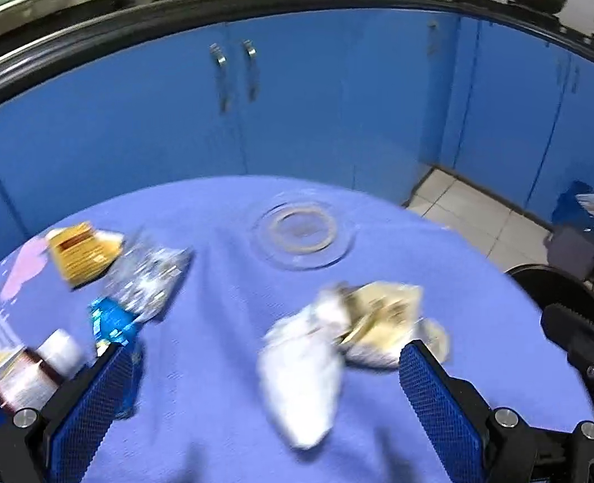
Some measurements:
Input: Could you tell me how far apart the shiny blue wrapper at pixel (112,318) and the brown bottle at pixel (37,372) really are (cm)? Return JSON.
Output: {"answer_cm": 6.1}
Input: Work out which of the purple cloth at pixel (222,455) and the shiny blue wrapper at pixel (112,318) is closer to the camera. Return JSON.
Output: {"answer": "purple cloth"}
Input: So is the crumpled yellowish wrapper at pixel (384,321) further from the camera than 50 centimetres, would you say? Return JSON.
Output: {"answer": false}
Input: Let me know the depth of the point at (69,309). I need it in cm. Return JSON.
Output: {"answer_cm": 23.2}
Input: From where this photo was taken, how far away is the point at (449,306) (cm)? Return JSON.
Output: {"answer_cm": 24.0}
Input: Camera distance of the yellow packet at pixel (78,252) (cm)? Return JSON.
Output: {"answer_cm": 24.2}
